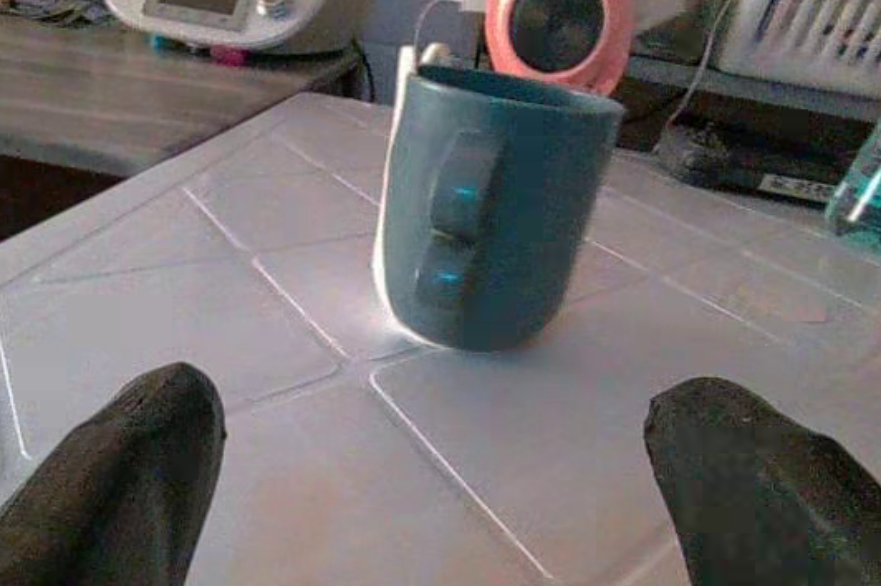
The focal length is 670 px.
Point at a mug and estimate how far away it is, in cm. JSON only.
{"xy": [495, 158], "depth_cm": 20.2}
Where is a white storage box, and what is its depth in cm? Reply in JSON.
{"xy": [832, 33], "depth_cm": 57.9}
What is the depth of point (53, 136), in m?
0.42
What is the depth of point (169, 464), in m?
0.08
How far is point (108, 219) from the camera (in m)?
0.31
